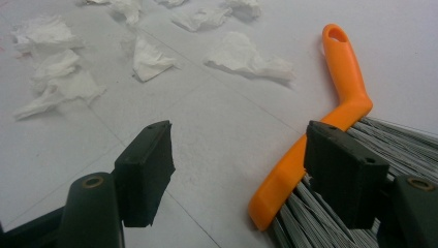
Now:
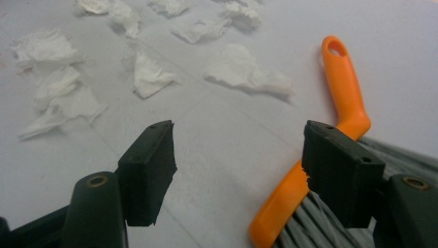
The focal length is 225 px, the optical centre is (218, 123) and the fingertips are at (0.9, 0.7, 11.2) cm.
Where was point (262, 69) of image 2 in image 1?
[263, 55]
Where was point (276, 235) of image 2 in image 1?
[276, 210]
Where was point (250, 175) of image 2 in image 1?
[250, 155]
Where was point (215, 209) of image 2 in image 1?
[213, 187]
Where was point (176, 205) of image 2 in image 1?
[173, 183]
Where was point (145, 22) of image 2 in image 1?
[145, 11]
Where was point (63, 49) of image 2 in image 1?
[63, 34]
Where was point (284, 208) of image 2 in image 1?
[284, 184]
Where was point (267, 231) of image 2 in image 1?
[267, 207]
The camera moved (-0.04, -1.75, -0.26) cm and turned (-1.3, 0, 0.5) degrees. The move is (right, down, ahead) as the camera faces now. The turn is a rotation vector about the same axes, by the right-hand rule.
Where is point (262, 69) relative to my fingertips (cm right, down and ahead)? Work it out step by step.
Match in image 1: (263, 55)
Lens distortion: small
Without the rotation = (263, 55) rotated by (1.3, 0, -0.5) degrees = (263, 49)
Disparity in y = 49 - 69 = -20 px
Pixels from centre = 49 - 123 = -74 px
Depth = (focal length × move down - pixels from centre × move ahead) / disparity = (225 × (-1.75) - (-74) × (-0.26)) / (-20) = (-393.75 - 19.24) / (-20) = -412.99 / (-20) = 20.6 cm
Right of the camera = (x - centre x) × depth / focal length = (262 - 218) × 20.6 / 225 = 4.0 cm
Down from the camera = (y - centre y) × depth / focal length = (69 - 123) × 20.6 / 225 = -4.9 cm
Offset = (right, down, depth) - fingertips = (4.0, -4.9, 20.6) - (0.9, 0.7, 11.2) = (3.1, -5.6, 9.4) cm
Between the fingers? no
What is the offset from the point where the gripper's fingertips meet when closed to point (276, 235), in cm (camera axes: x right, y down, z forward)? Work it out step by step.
Match in image 1: (276, 210)
Lens distortion: small
Without the rotation = (276, 210) rotated by (1.3, 0, -0.5) degrees = (276, 204)
Disparity in y = 204 - 235 = -31 px
Pixels from centre = 204 - 123 = 81 px
Depth = (focal length × move down - pixels from centre × move ahead) / disparity = (225 × (-1.75) - 81 × (-0.26)) / (-31) = (-393.75 - (-21.06)) / (-31) = -372.69 / (-31) = 12.0 cm
Right of the camera = (x - centre x) × depth / focal length = (276 - 218) × 12.0 / 225 = 3.1 cm
Down from the camera = (y - centre y) × depth / focal length = (235 - 123) × 12.0 / 225 = 6.0 cm
Offset = (right, down, depth) - fingertips = (3.1, 6.0, 12.0) - (0.9, 0.7, 11.2) = (2.2, 5.3, 0.8) cm
Between the fingers? no
